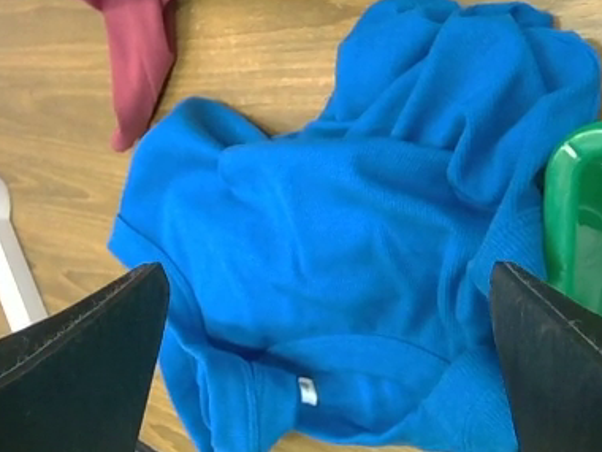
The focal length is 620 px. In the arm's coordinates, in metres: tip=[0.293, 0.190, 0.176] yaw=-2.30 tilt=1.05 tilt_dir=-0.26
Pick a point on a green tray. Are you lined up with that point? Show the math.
Green tray: pixel (594, 160)
Where the gripper would land if it went straight down: (487, 251)
Error right in the picture ≈ 0.034 m
Error up in the picture ≈ 0.031 m
Picture right, in the arm's axes = (cos(yaw), sin(yaw)) = (cos(-2.30), sin(-2.30)) = (-0.666, -0.746)
Picture up, in the arm's axes = (-sin(yaw), cos(yaw)) = (0.746, -0.666)
Move = error right × picture right + error up × picture up = 0.034 × (-0.666, -0.746) + 0.031 × (0.746, -0.666) = (0.000, -0.046) m
Goal = tip + move = (0.293, 0.190) + (0.000, -0.046) = (0.293, 0.144) m
Distance to move = √(0.000² + (-0.046)²) = 0.046 m
Lined up (within 0.02 m)? 0.046 ≥ 0.02, so no
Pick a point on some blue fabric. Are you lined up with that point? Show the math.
Blue fabric: pixel (327, 251)
Where the gripper would land if it went straight down: (487, 251)
Error right in the picture ≈ -0.099 m
Error up in the picture ≈ -0.005 m
Picture right, in the arm's axes = (cos(yaw), sin(yaw)) = (cos(-2.30), sin(-2.30)) = (-0.666, -0.746)
Picture up, in the arm's axes = (-sin(yaw), cos(yaw)) = (0.746, -0.666)
Move = error right × picture right + error up × picture up = -0.099 × (-0.666, -0.746) + (-0.005) × (0.746, -0.666) = (0.062, 0.077) m
Goal = tip + move = (0.293, 0.190) + (0.062, 0.077) = (0.355, 0.267) m
Distance to move = √(0.062² + 0.077²) = 0.099 m
Lined up (within 0.02 m)? 0.099 ≥ 0.02, so no
